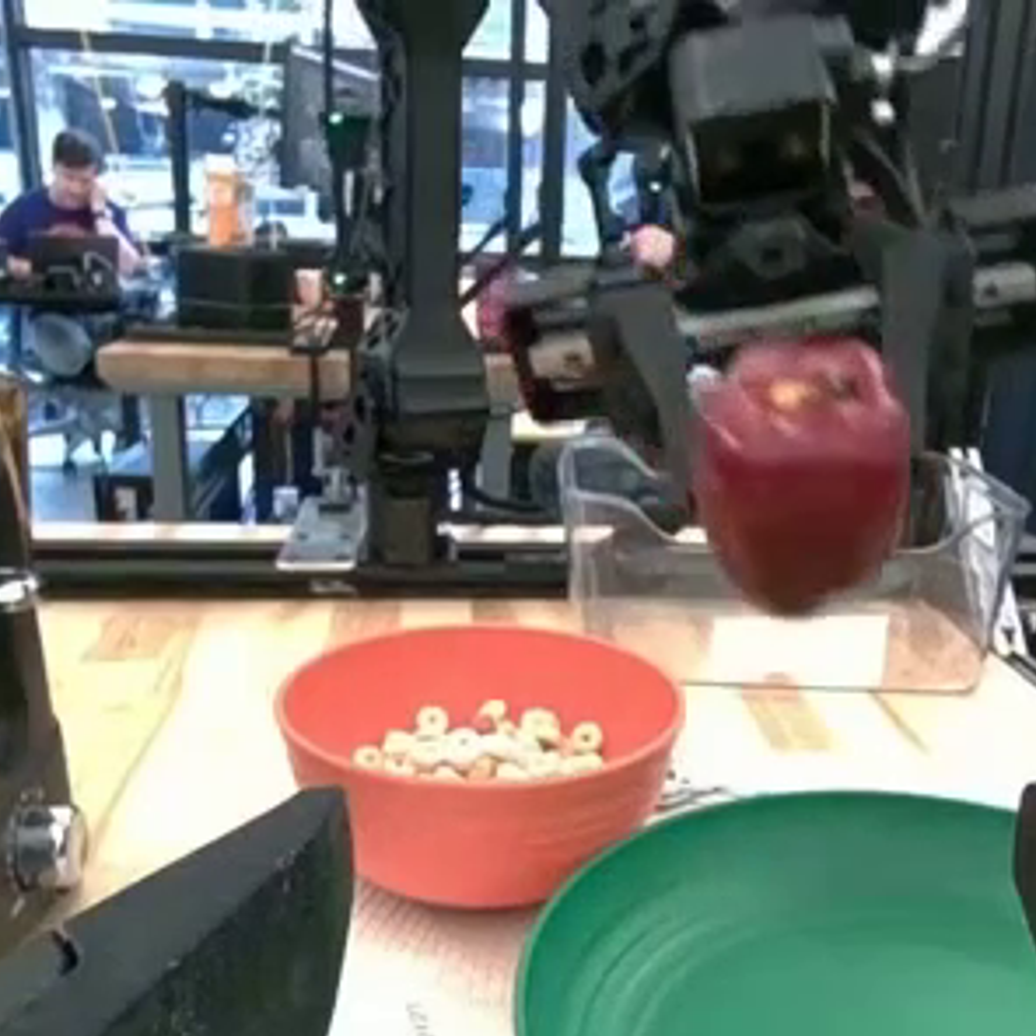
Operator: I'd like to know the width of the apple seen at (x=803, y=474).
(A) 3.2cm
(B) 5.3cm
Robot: B
